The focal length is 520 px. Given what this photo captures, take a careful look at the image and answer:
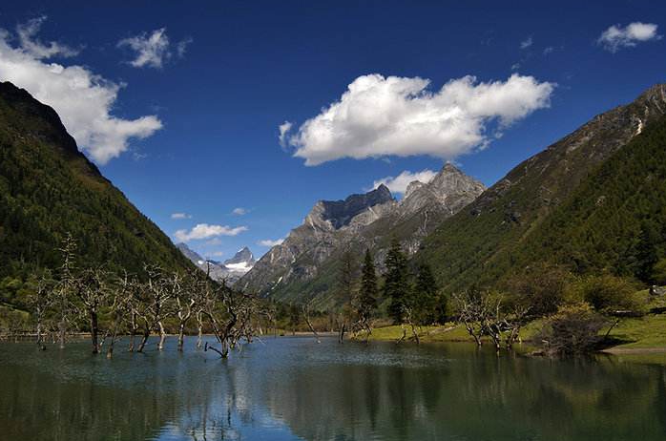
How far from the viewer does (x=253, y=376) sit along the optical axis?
2208 inches

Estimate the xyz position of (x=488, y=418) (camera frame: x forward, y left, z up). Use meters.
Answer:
(32.56, -9.67, -12.35)

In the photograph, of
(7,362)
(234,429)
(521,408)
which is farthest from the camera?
(7,362)

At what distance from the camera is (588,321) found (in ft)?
252

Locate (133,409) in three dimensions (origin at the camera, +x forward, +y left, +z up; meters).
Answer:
(34.44, 13.12, -12.45)

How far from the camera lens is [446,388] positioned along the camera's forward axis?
4591cm

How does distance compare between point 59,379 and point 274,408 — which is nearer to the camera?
point 274,408

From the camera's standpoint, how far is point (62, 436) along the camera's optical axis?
86.9 ft

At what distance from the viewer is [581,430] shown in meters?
29.1

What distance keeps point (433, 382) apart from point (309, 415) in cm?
1934

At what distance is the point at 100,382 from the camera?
4755 centimetres

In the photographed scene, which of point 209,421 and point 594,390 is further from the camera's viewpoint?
point 594,390

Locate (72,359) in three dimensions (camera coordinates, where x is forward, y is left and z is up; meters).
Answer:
(72.17, 35.89, -19.12)

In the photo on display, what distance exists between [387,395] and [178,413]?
1682cm

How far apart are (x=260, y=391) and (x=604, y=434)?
26755 mm

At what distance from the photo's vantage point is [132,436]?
27.2 metres

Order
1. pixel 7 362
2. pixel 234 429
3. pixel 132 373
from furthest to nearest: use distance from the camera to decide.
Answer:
1. pixel 7 362
2. pixel 132 373
3. pixel 234 429

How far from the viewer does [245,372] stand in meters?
59.9

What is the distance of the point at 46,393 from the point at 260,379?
1998 cm

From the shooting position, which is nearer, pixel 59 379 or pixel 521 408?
pixel 521 408

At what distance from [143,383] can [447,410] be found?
2780 centimetres

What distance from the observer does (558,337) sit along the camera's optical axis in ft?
253

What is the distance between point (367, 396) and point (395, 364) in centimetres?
2733
